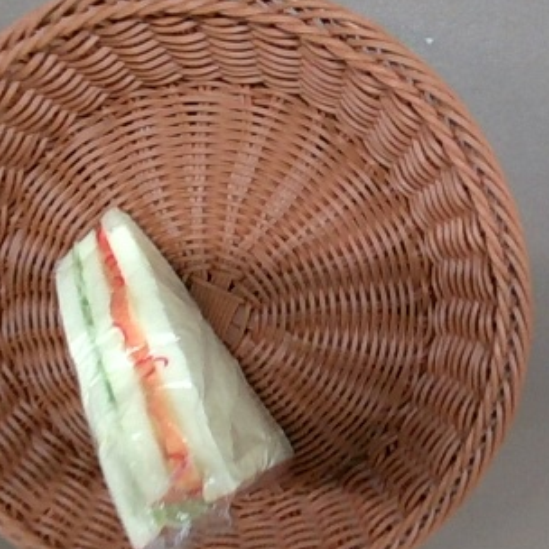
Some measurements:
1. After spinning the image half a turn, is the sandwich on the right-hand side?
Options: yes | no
yes
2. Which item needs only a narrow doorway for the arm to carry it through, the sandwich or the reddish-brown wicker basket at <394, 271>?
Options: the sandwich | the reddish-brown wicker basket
the sandwich
